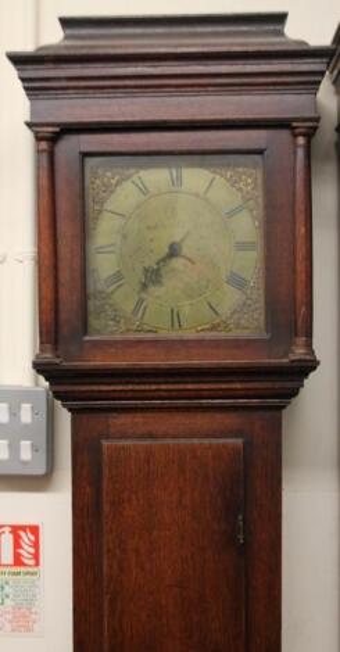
Range to the cornice molding at (172,47)? Roughly is fine. -> 1.6 m
Distance of the clock hand from the lens? Roughly is fine. -> 1.6 m
The point at (52,457) further away than the clock dial at (175,244)? True or false? -> true
Depth to the point at (132,461), please. Roughly is fine. -> 1.6 m
Depth to the point at (117,343), please. Roughly is fine. -> 1.6 m
For this image, determine the depth of the point at (231,332). Roughly is fine. -> 1.6 m
